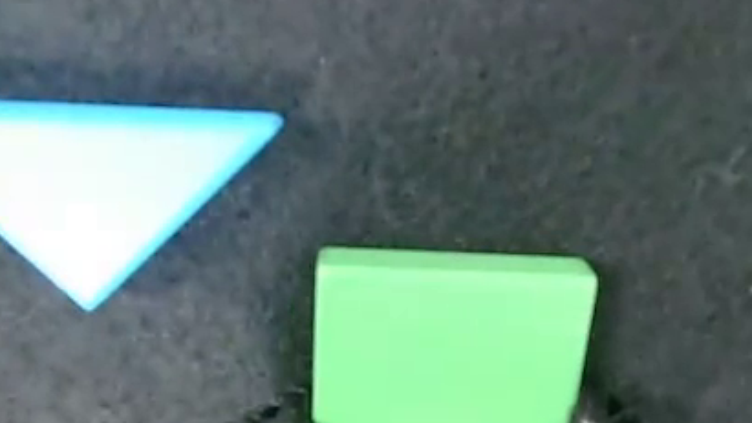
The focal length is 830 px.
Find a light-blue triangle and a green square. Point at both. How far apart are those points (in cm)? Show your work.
Light-blue triangle: pixel (79, 180), depth ≈ 9.8 cm
Green square: pixel (451, 376), depth ≈ 10.6 cm
Offset across the image ≈ 5.0 cm
Depth offset = 10.6 - 9.8 = 0.8 cm
Total distance = √(offset across the image² + depth offset²) = √(5.0² + 0.8²) = 5.1 cm
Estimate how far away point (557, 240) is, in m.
0.11
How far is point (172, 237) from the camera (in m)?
0.11
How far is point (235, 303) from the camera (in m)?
0.11
